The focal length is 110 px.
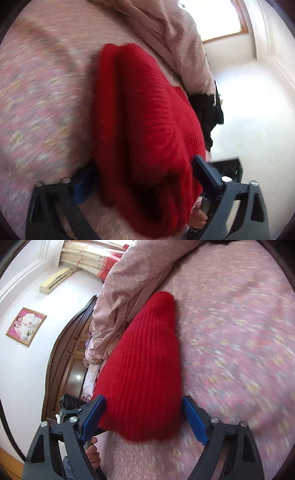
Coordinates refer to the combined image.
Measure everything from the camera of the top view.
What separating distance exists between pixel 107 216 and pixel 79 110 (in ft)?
0.371

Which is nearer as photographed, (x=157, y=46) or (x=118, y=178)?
(x=118, y=178)

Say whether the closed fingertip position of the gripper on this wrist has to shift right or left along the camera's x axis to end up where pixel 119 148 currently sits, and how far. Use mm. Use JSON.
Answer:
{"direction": "left", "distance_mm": 21}

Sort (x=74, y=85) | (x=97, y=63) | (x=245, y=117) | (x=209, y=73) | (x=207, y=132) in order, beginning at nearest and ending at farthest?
(x=74, y=85), (x=97, y=63), (x=209, y=73), (x=207, y=132), (x=245, y=117)

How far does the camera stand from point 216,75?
216.5 cm

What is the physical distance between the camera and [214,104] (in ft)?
1.946

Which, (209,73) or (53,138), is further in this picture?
(209,73)

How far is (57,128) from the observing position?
73mm

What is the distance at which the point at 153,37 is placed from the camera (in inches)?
9.24

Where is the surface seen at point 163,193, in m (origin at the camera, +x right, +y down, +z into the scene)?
(0.011, 0.052, 0.073)

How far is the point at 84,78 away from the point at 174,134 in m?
0.110

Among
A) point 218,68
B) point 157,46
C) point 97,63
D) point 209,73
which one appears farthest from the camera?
point 218,68

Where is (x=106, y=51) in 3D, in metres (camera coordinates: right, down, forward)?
(-0.050, -0.087, 0.109)

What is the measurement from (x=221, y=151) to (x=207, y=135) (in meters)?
1.389

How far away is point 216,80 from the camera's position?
2.116 metres

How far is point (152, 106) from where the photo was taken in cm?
8.0

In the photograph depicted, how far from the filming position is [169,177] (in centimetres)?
7.3

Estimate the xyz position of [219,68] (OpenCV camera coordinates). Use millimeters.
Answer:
(1816, -1402, 2185)

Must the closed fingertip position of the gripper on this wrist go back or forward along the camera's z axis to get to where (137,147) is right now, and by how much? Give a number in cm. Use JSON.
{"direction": "back", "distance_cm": 5.8}

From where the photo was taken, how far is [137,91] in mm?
84

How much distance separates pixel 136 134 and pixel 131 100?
0.027 m

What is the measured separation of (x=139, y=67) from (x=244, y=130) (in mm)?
2102

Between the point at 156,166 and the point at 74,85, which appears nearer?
the point at 156,166

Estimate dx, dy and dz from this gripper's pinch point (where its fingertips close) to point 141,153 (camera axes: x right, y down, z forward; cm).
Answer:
(-0.4, -1.6, -6.1)

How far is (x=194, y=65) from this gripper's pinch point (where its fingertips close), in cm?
33.9

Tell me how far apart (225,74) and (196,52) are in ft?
8.485

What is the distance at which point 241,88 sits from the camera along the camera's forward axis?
5.456 feet
